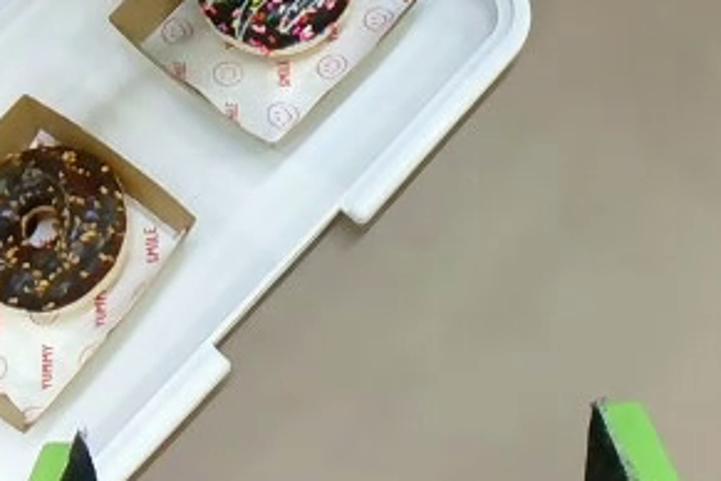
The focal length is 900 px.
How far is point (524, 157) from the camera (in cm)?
50.7
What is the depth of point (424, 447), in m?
0.449
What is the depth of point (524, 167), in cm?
50.5
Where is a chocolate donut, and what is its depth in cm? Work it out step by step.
Pixel: (63, 189)
Edge pixels: (44, 147), (44, 311)
Size in pixels = 311 − 147 = 164 px
Real size ≈ 8.8 cm
Depth = focal length × real size / size in pixels = 900 × 8.8 / 164 = 48.3 cm
